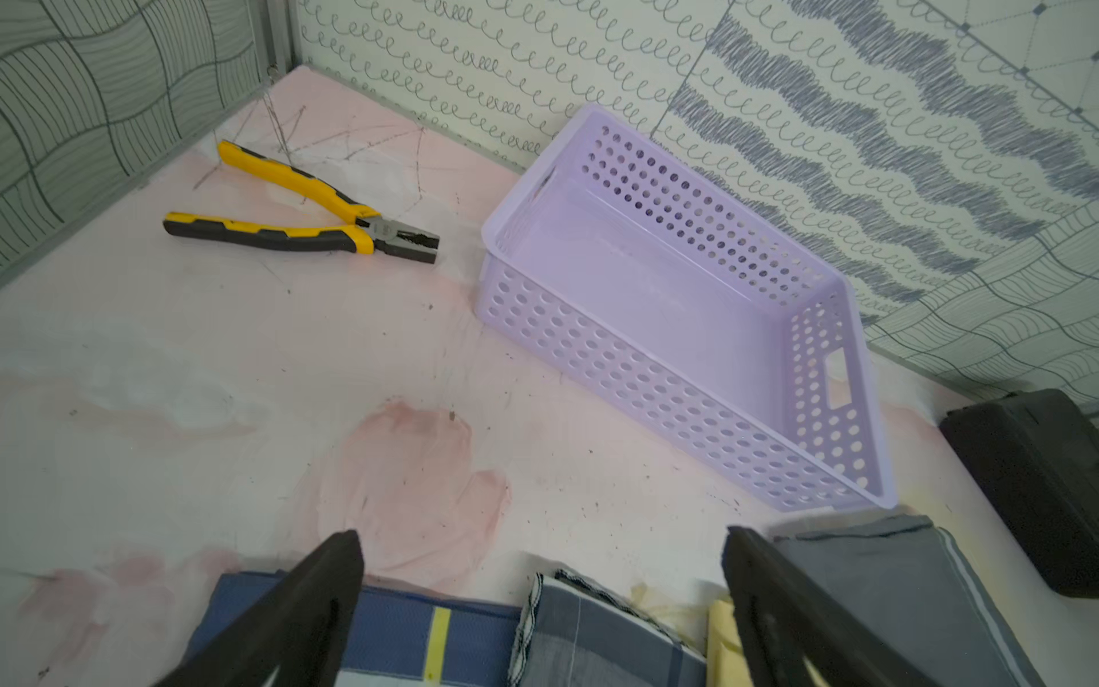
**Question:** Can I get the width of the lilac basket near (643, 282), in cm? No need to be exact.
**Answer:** 34cm

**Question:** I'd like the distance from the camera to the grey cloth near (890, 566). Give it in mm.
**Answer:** 328mm

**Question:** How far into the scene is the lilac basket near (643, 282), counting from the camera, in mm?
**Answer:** 409mm

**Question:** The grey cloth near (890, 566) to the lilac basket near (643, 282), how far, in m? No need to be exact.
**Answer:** 0.32m

